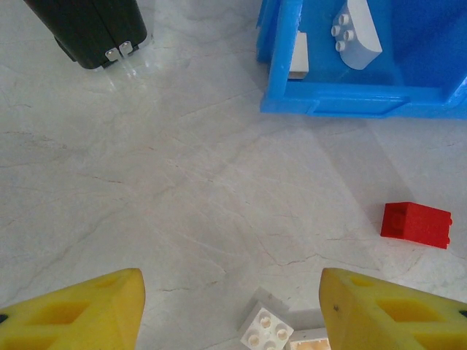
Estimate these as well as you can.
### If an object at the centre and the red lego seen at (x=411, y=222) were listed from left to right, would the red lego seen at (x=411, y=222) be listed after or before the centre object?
after

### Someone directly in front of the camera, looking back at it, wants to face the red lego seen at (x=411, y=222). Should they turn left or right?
left

